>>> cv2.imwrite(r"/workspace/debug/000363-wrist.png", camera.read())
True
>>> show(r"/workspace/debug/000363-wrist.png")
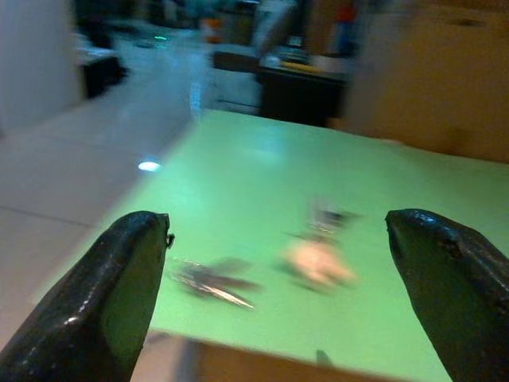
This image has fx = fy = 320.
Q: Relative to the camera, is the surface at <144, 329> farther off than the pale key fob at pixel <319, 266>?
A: No.
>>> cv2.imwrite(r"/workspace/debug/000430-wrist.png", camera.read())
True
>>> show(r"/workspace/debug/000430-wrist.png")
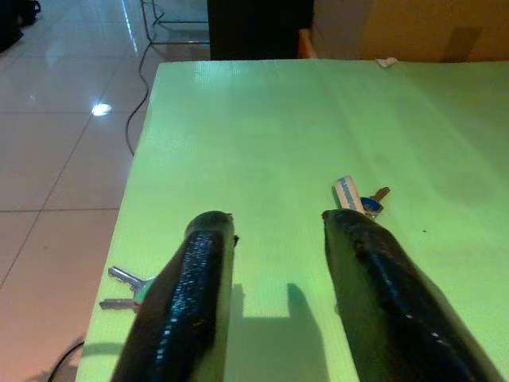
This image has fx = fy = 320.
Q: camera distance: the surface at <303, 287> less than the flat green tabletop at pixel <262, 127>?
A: Yes.
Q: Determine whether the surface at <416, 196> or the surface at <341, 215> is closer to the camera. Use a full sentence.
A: Between the surface at <416, 196> and the surface at <341, 215>, the one closer to the camera is the surface at <341, 215>.
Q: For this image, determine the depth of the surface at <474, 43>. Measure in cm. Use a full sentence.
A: The range from the camera to the surface at <474, 43> is 48.4 centimeters.
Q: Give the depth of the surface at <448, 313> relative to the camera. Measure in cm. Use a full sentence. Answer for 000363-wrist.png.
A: In camera coordinates, the surface at <448, 313> has a depth of 7.3 centimeters.
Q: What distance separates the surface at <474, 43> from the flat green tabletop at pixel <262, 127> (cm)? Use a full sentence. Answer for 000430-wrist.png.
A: The straight-line distance between the surface at <474, 43> and the flat green tabletop at pixel <262, 127> is 38.4 centimeters.
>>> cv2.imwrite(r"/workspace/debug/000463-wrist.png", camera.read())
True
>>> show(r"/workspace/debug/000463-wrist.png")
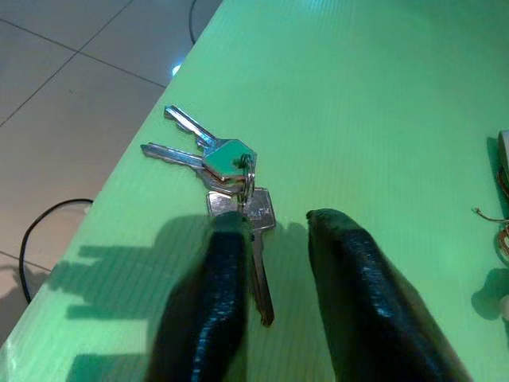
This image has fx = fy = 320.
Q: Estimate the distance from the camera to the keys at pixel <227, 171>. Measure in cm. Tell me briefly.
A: The depth of the keys at pixel <227, 171> is 12.8 centimeters.
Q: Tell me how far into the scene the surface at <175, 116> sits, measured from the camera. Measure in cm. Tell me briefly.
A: The depth at the surface at <175, 116> is 13.9 centimeters.
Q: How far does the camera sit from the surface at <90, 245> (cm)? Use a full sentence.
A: The distance between the lens and the surface at <90, 245> is 10.6 centimeters.
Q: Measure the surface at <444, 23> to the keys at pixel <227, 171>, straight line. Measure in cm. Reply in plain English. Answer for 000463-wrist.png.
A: Straight-line distance, the surface at <444, 23> to the keys at pixel <227, 171>: 26.5 centimeters.
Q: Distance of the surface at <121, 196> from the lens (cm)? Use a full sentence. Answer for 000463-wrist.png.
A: The distance between the lens and the surface at <121, 196> is 11.7 centimeters.
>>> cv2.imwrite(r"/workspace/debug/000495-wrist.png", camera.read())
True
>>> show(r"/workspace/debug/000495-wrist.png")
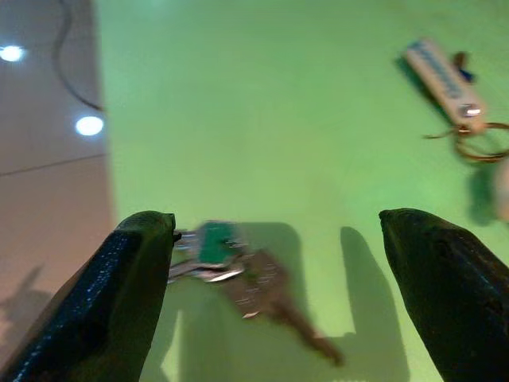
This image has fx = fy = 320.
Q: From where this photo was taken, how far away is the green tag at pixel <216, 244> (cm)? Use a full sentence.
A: Measured from the camera, the green tag at pixel <216, 244> is 12.4 centimeters away.
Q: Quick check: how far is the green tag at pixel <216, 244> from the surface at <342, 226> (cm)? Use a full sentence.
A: Going straight from the green tag at pixel <216, 244> to the surface at <342, 226> covers 5.1 centimeters.
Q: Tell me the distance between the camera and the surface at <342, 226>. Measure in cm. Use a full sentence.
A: The surface at <342, 226> appears at a camera distance of 13.1 centimeters.
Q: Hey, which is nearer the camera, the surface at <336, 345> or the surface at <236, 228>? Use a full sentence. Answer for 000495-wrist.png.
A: When the surface at <336, 345> and the surface at <236, 228> are compared by distance to the camera, the closer is the surface at <336, 345>.
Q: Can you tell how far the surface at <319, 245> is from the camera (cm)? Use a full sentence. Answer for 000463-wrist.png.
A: In camera coordinates, the surface at <319, 245> has a depth of 10.2 centimeters.
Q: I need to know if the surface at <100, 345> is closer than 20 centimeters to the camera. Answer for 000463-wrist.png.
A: Yes.
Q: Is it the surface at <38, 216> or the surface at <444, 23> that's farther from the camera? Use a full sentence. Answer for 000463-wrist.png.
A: Between the surface at <38, 216> and the surface at <444, 23>, the object deeper in the scene is the surface at <38, 216>.
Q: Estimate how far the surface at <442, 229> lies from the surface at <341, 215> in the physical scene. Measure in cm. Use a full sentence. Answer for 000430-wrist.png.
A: The surface at <341, 215> and the surface at <442, 229> are 19.6 centimeters apart.
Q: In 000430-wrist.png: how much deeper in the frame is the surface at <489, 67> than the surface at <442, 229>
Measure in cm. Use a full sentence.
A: Measured from the camera, the surface at <489, 67> sits behind the surface at <442, 229> by 23.3 centimeters.
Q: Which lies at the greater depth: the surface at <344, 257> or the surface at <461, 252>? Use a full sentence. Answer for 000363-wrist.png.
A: Of the two, the surface at <344, 257> and the surface at <461, 252>, the farther is the surface at <344, 257>.
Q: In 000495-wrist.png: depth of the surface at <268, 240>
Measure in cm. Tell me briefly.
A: The surface at <268, 240> is at a depth of 12.6 centimeters.
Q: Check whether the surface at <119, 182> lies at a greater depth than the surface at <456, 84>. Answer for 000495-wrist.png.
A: No.
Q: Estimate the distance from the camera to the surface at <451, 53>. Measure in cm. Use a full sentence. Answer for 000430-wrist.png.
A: The surface at <451, 53> lies at roughly 49.1 centimeters from the camera.
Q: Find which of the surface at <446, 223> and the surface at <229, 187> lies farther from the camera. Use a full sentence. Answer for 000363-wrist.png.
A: Of the two, the surface at <446, 223> and the surface at <229, 187>, the farther is the surface at <229, 187>.
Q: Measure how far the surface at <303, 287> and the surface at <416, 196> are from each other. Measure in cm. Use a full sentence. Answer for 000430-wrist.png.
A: The direct distance between the surface at <303, 287> and the surface at <416, 196> works out to 13.7 centimeters.
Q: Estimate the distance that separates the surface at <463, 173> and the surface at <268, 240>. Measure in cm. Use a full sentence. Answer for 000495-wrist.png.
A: The direct distance between the surface at <463, 173> and the surface at <268, 240> works out to 9.6 centimeters.
